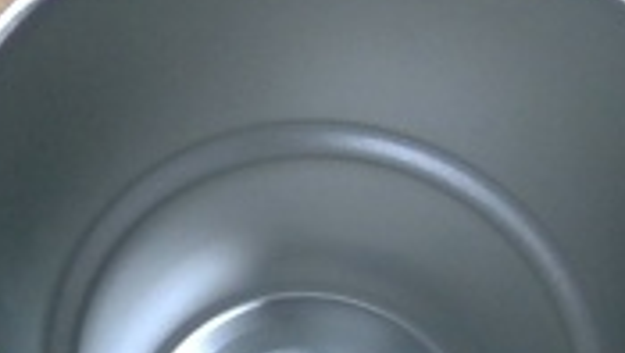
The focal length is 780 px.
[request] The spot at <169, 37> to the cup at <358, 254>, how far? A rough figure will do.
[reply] about 2 inches
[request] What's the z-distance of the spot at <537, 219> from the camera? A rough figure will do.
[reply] about 4 inches
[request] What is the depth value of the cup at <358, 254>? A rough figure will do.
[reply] about 5 inches
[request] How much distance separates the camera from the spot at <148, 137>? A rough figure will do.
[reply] about 4 inches
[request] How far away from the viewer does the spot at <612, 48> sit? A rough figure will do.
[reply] about 4 inches
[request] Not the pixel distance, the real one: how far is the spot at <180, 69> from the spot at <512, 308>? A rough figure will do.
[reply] about 2 inches
